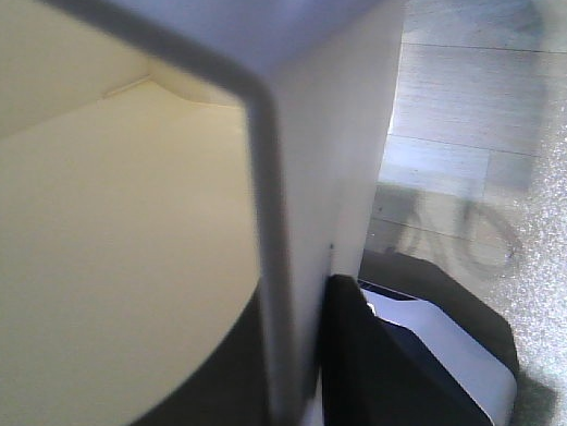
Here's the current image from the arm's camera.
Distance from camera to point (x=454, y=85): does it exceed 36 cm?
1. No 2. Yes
2. Yes
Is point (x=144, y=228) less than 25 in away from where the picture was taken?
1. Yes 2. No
1. Yes
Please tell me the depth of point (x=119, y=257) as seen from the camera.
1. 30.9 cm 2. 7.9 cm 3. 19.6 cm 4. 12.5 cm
1. 30.9 cm
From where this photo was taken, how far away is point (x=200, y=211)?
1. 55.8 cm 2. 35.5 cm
2. 35.5 cm
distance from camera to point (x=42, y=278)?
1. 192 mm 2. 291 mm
2. 291 mm
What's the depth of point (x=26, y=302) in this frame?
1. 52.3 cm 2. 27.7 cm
2. 27.7 cm
